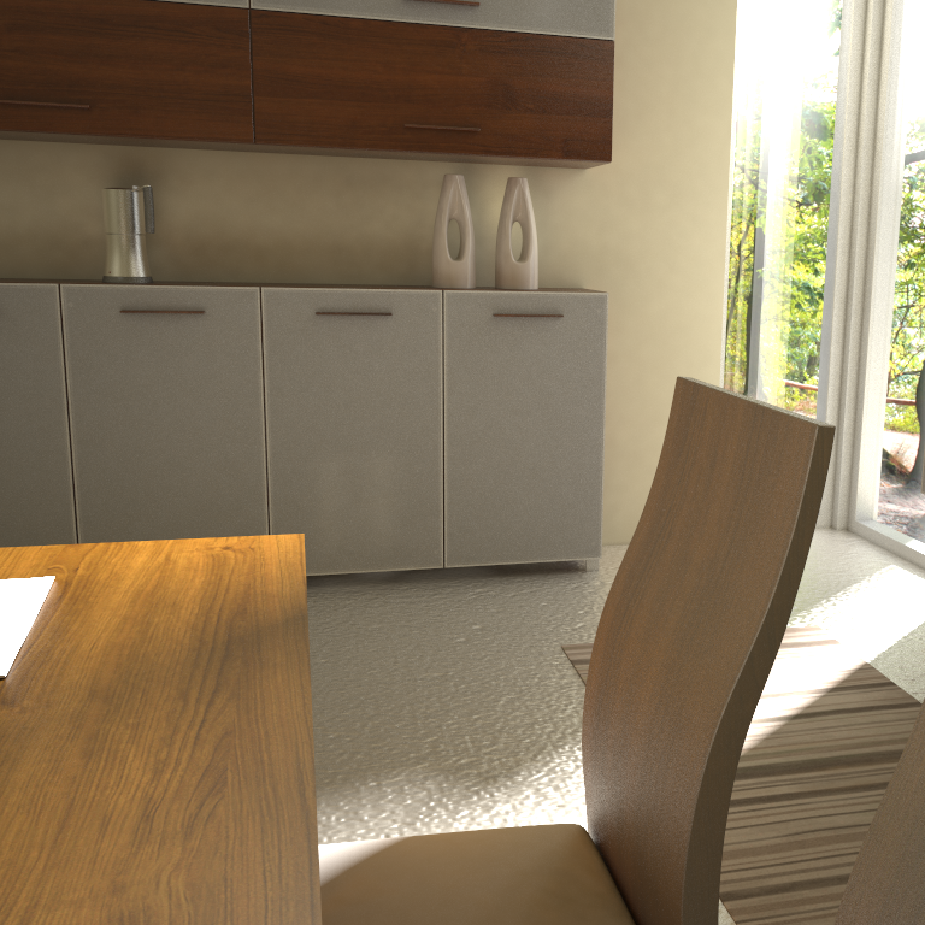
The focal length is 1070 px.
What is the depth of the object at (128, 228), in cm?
341.9
